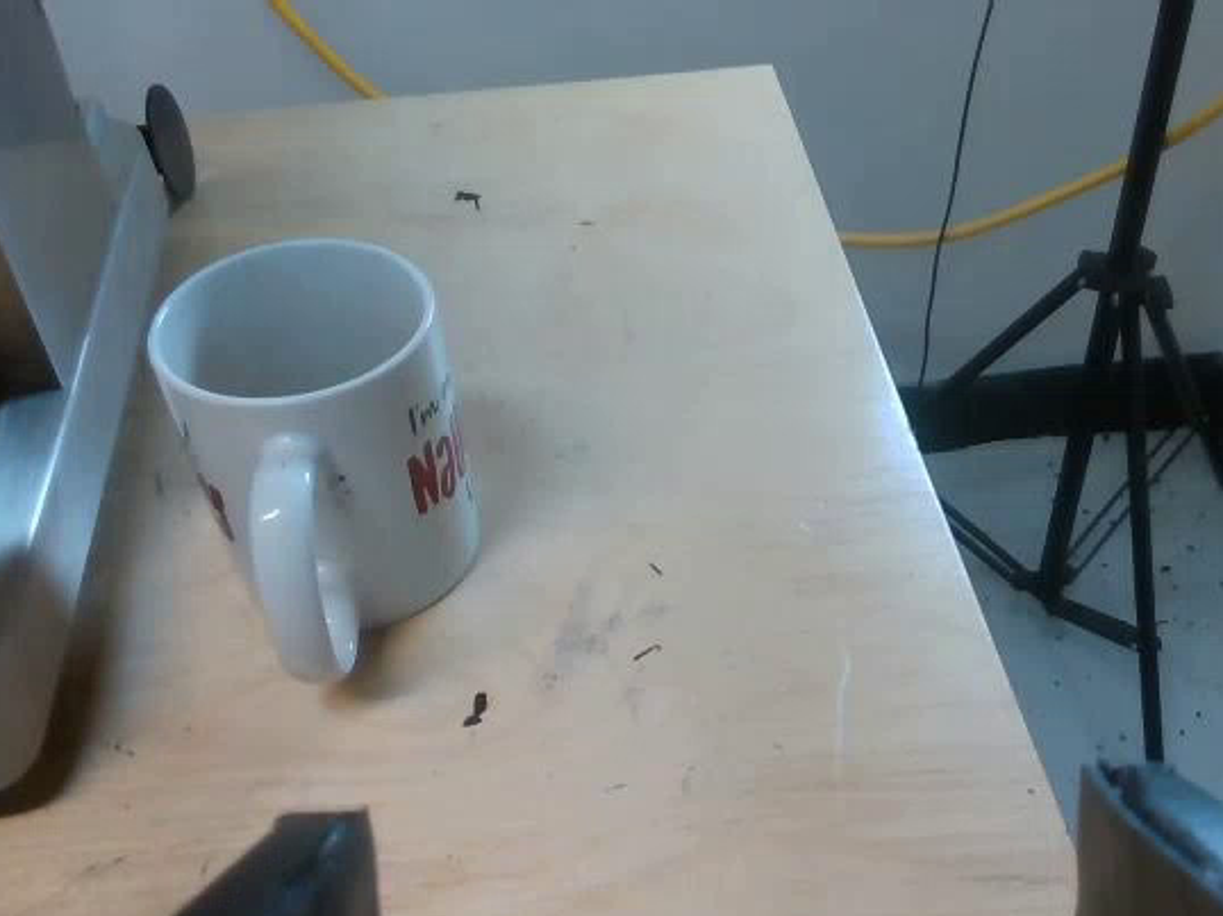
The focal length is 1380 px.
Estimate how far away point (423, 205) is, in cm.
62.6
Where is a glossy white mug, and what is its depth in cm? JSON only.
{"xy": [321, 444], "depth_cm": 38.9}
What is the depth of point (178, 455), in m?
0.51
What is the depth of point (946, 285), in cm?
143.5
